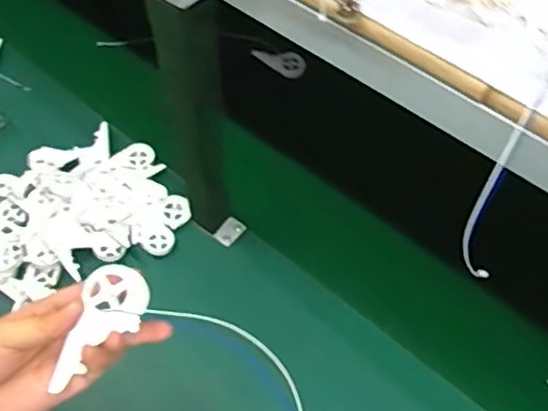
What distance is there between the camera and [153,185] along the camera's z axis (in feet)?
2.826

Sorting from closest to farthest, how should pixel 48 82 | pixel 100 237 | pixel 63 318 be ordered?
1. pixel 63 318
2. pixel 100 237
3. pixel 48 82

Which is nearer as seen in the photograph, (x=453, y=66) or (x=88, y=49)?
(x=453, y=66)

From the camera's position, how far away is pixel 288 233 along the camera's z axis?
34.48 inches

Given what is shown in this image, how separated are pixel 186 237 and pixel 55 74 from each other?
0.459 meters

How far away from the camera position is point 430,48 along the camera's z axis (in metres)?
0.410

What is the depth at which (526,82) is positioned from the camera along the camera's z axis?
1.267 ft

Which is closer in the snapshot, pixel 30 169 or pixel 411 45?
pixel 411 45

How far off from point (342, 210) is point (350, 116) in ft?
0.673

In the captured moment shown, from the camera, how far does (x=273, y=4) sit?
513 millimetres

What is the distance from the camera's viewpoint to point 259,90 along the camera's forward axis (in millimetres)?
1027

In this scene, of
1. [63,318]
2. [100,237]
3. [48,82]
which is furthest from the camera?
[48,82]

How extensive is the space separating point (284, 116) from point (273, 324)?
38.2 centimetres

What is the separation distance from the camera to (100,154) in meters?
0.895

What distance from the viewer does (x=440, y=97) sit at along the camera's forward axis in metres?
0.452

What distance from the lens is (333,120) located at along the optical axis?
1.013m

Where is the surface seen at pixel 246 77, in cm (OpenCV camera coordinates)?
(-4.7, -22.1, 102.3)

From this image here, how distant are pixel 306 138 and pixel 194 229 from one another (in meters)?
0.299

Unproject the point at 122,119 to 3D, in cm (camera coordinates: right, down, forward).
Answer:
(-27.3, -15.6, 106.2)

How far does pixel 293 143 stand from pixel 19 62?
0.487 metres

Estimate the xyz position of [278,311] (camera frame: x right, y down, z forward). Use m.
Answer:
(0.006, 0.147, 0.827)

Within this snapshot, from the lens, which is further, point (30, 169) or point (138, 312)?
point (30, 169)

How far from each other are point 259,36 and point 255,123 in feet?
0.491
